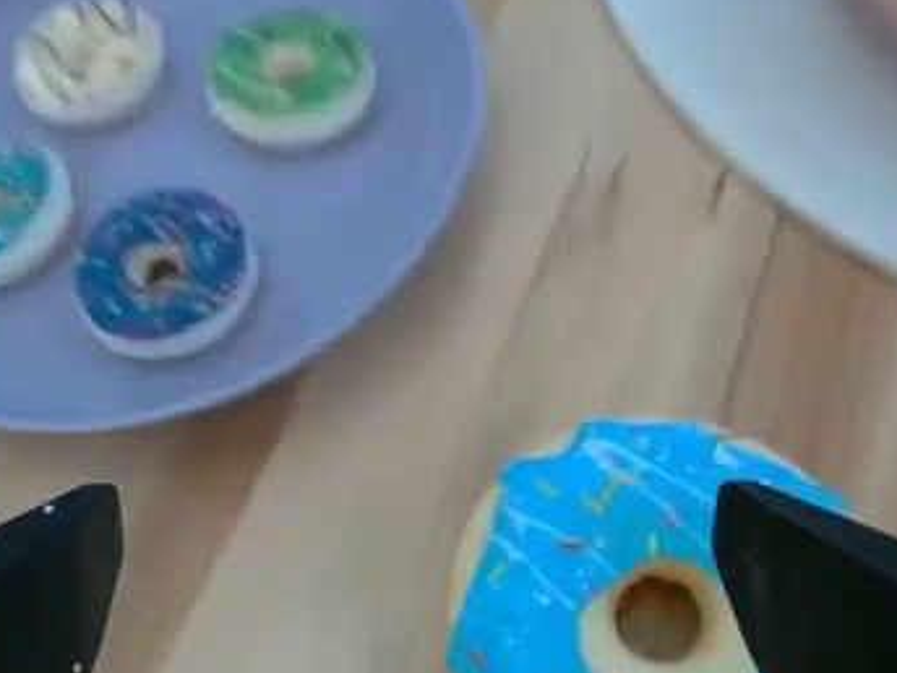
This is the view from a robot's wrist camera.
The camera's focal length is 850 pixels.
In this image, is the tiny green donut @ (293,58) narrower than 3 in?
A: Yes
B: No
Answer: A
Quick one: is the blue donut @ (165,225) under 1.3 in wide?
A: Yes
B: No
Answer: B
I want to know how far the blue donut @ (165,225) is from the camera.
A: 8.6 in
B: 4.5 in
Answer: A
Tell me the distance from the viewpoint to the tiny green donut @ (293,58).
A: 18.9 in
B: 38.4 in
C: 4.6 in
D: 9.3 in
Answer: D
